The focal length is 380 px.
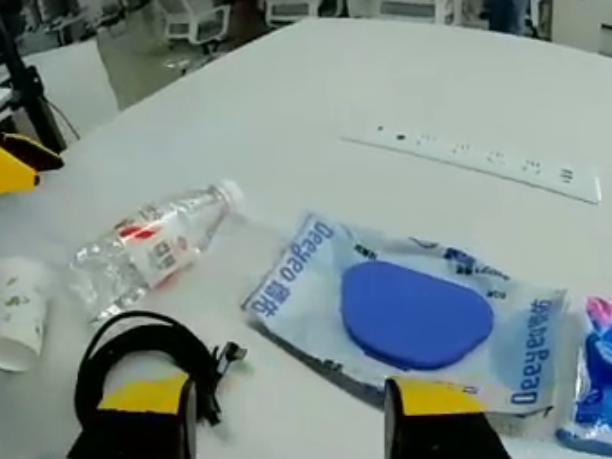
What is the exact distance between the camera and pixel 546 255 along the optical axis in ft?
0.887

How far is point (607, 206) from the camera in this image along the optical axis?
0.968 ft

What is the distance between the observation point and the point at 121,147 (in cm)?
52.2

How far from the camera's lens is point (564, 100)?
0.462 metres

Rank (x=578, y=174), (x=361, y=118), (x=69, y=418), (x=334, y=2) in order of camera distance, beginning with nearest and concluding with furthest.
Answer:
1. (x=69, y=418)
2. (x=578, y=174)
3. (x=361, y=118)
4. (x=334, y=2)

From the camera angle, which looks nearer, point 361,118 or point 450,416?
point 450,416

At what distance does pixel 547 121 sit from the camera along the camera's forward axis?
0.421 m

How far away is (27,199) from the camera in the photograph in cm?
45.7

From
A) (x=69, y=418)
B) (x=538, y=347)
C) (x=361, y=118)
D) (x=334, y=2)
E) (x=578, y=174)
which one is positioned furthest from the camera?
(x=334, y=2)

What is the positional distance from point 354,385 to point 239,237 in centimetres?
17.2

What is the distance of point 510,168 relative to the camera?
357mm

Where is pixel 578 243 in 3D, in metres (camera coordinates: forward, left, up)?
(0.272, -0.239, -0.016)

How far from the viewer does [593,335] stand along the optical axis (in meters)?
0.177

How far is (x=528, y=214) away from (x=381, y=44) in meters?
0.551

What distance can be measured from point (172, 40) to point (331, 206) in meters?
3.216

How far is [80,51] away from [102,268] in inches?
76.30

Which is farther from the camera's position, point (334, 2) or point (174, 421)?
point (334, 2)

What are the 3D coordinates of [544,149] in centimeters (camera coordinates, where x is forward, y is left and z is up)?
(37.7, -28.0, 8.9)

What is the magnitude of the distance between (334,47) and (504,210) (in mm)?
557

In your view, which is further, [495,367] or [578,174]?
[578,174]

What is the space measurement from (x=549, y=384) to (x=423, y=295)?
0.108 m

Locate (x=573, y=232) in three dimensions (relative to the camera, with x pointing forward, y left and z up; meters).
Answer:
(0.282, -0.240, -0.006)

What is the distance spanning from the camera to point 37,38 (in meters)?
3.737
